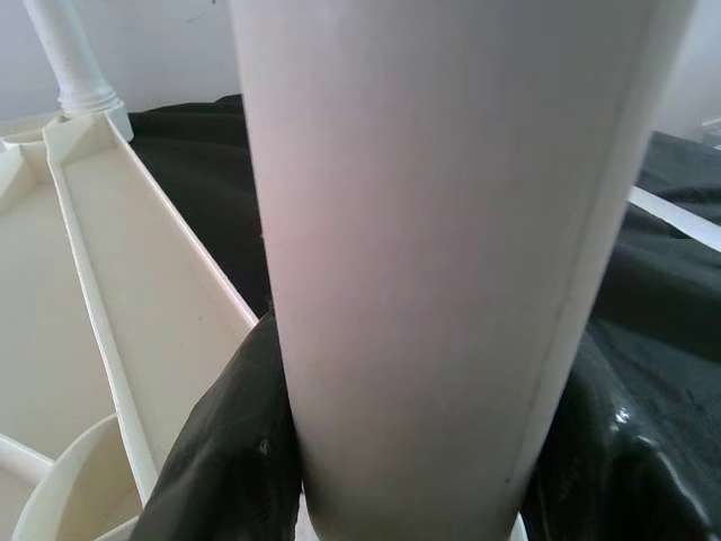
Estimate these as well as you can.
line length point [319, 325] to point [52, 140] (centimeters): 34
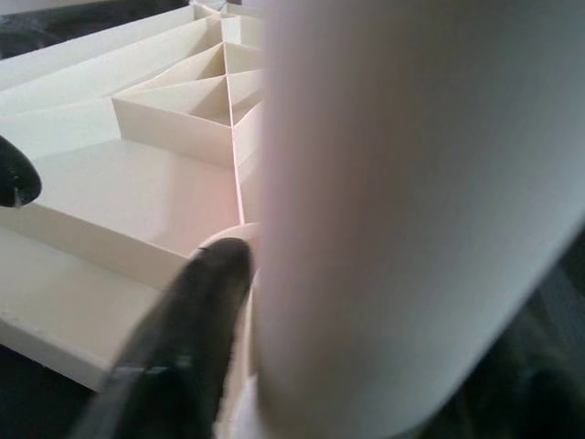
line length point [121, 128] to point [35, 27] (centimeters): 23
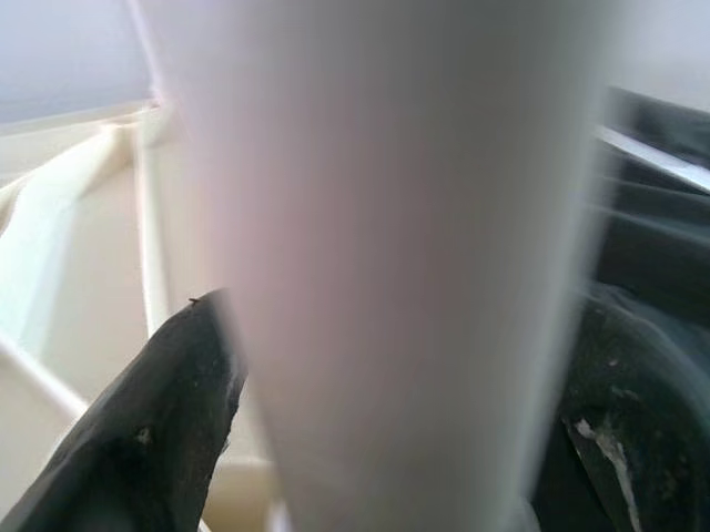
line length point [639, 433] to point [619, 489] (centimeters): 1
